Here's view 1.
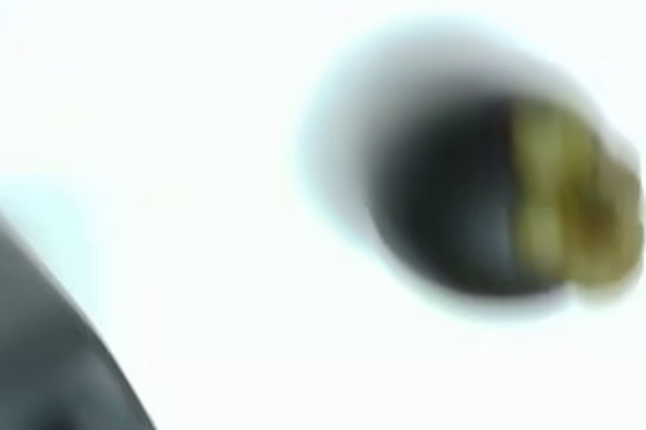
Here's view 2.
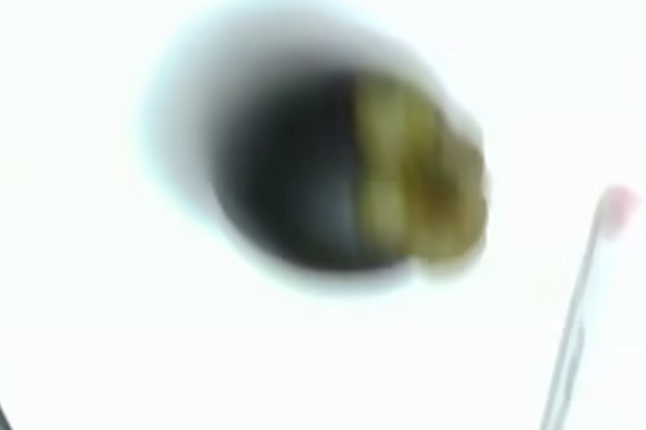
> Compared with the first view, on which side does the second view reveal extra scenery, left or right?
right
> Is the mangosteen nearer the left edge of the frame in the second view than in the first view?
yes
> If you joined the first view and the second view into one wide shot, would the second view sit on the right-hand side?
yes
